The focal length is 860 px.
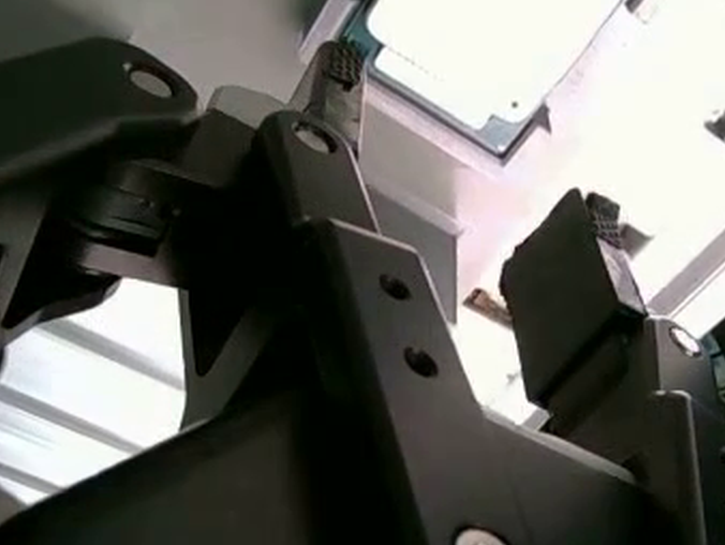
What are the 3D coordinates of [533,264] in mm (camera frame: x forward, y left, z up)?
(164, -33, 1)

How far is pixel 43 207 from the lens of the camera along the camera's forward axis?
0.326 ft

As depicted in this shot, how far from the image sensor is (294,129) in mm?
120

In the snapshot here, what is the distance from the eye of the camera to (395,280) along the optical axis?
96 millimetres

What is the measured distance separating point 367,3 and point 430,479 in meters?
0.137

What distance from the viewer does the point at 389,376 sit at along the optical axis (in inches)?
3.18

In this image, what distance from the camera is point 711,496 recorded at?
0.091m

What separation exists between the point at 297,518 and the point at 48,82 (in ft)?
0.198

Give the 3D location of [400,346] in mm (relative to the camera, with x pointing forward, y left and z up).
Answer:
(86, -4, -8)

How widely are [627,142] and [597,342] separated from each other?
9.6 centimetres

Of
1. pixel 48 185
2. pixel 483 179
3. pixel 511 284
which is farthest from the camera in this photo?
pixel 483 179

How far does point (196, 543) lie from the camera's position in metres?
0.066

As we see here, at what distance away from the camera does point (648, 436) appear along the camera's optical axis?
104 millimetres

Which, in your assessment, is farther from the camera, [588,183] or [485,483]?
[588,183]

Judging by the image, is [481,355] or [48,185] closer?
[48,185]

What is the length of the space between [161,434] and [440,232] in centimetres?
12.5

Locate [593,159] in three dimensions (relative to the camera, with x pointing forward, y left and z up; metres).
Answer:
(0.223, -0.060, 0.029)

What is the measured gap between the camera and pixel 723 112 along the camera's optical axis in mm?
214

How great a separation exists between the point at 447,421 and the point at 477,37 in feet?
0.415

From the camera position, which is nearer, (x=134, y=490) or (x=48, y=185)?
(x=134, y=490)

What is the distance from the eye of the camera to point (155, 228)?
11.2 centimetres

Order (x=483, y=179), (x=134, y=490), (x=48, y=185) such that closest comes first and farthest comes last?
(x=134, y=490)
(x=48, y=185)
(x=483, y=179)

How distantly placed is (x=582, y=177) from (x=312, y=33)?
0.264 feet
